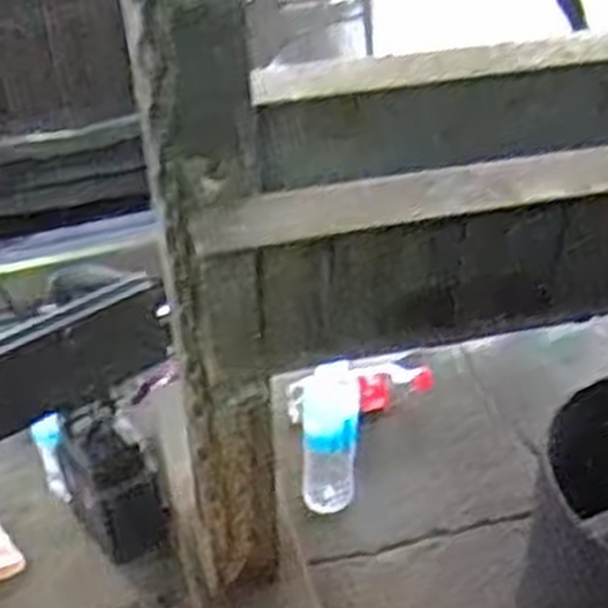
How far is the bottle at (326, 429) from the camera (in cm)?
121.1
